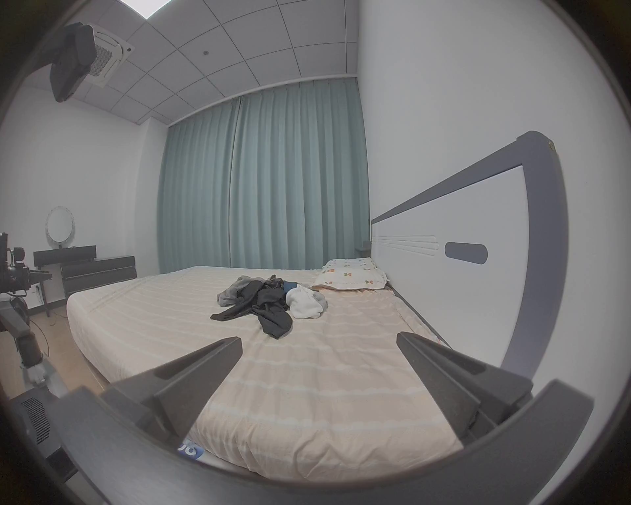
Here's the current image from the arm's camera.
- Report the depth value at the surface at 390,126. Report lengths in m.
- about 0.783 metres
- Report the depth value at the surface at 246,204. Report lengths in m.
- about 1.992 metres
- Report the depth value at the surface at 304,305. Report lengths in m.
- about 0.645 metres
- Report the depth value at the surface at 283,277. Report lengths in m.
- about 1.304 metres
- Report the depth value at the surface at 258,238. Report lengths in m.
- about 2.011 metres
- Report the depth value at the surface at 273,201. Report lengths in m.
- about 1.939 metres
